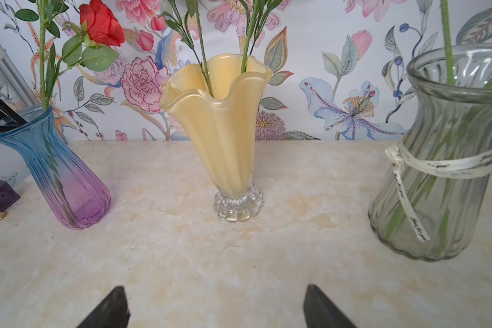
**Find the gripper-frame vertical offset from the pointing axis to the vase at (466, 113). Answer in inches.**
It's 1.6 inches up in the gripper's frame.

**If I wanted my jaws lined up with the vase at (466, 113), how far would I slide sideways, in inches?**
Approximately 8.3 inches to the right.

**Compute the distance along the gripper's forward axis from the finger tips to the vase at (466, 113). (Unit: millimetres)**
About 133 millimetres, forward only.

